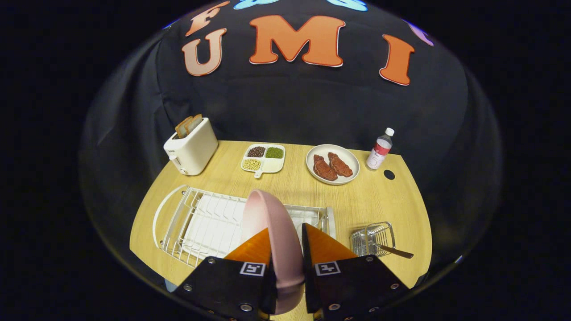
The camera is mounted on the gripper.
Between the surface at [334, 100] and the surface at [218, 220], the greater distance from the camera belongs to the surface at [334, 100].
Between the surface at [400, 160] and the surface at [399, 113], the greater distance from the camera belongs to the surface at [400, 160].
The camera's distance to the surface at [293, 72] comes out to 0.424 m.
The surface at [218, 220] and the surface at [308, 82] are 0.593 m apart.
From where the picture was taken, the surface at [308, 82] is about 0.449 m away.
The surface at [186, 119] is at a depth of 0.410 m.
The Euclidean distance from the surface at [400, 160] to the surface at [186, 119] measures 0.907 m.
